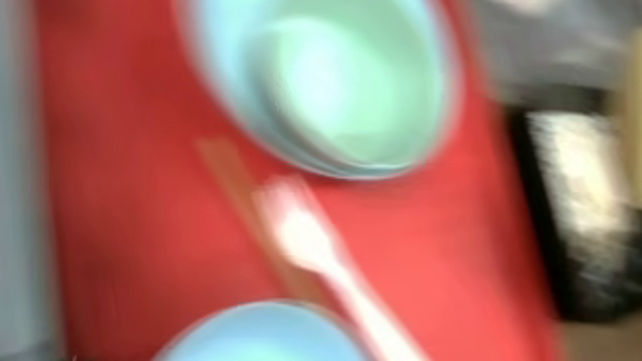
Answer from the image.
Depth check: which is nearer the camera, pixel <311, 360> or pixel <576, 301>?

Pixel <311, 360>.

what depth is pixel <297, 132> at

34.3 cm.

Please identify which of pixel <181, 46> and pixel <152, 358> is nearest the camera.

Pixel <152, 358>.

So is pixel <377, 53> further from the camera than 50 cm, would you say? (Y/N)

N.

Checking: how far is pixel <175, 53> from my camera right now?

34.7 cm.

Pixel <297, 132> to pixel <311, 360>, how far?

11.6 cm.

